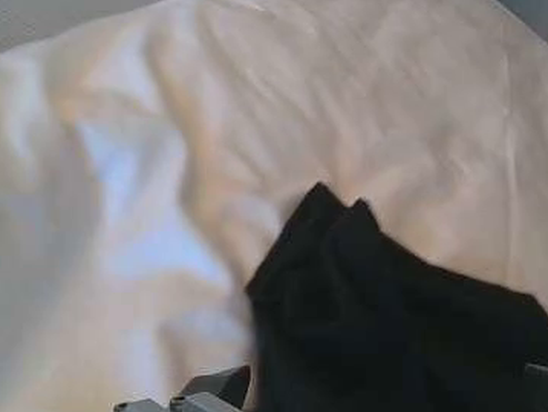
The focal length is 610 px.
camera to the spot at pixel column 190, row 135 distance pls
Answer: 0.424 metres
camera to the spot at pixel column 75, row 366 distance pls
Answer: 0.279 metres
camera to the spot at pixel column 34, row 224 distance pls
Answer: 0.306 metres
